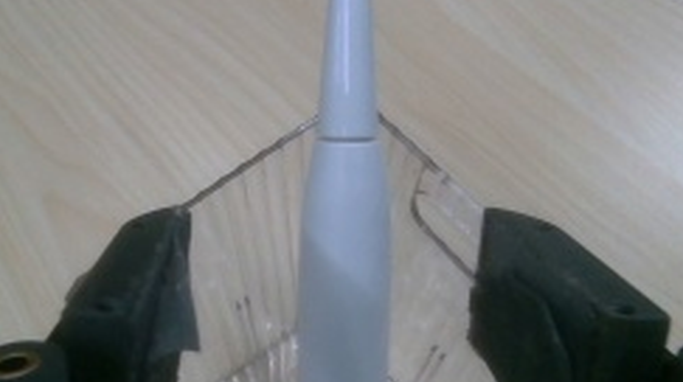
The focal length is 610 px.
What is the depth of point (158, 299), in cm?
8.1
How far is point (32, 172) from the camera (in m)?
0.293
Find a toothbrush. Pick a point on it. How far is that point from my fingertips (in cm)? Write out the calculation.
Where the fingertips would meet: at (324, 257), depth: about 11.2 cm
Toothbrush: at (347, 200), depth: about 14.2 cm
Forward = object depth - fingertip depth = 14.2 - 11.2 = 3.0 cm
Right of the fingertips: about 0.8 cm
Down from the fingertips: about -1.1 cm
Straight-line distance = sqrt(forward^2 + right^2 + down^2) = sqrt(3.0^2 + 0.8^2 + (-1.1)^2) = 3.3 cm
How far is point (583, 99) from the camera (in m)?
0.315
